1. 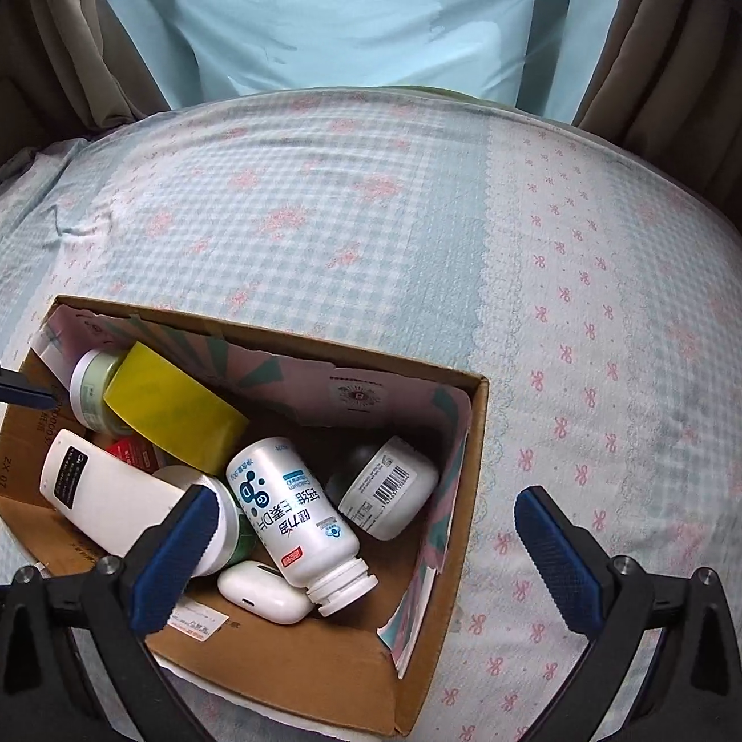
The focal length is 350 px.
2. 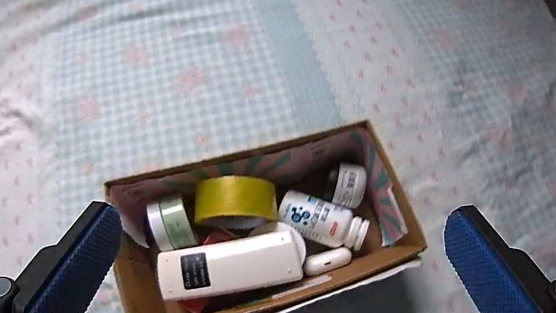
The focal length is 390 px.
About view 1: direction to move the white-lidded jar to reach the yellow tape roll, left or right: left
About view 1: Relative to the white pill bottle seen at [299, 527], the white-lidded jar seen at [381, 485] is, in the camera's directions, 4 centimetres to the right, 2 centimetres up and 0 centimetres forward.
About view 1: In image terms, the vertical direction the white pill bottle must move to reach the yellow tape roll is up.
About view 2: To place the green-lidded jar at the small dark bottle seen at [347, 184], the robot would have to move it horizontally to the right in the image.
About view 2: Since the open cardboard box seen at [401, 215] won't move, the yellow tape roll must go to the right in the image to meet it.
